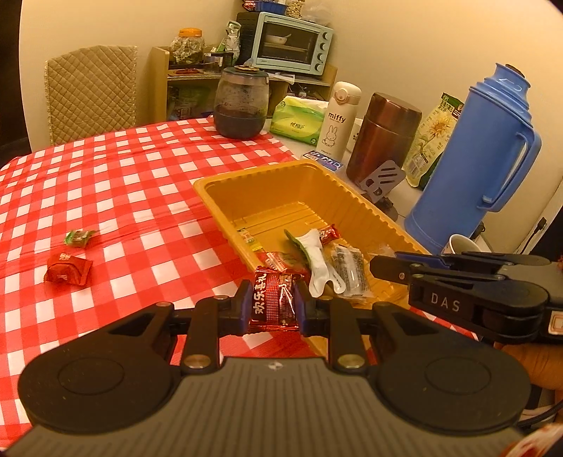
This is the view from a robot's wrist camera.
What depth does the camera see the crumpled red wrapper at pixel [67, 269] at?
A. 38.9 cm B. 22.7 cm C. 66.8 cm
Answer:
B
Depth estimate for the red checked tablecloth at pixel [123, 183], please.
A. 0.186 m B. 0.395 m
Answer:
B
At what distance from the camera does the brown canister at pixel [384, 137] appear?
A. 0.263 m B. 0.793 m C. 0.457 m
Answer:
C
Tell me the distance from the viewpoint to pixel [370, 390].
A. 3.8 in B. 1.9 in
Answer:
B
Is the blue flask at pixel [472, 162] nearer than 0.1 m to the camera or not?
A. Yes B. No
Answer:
B
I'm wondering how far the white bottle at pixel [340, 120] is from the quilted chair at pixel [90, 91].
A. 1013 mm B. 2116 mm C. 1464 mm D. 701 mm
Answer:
A
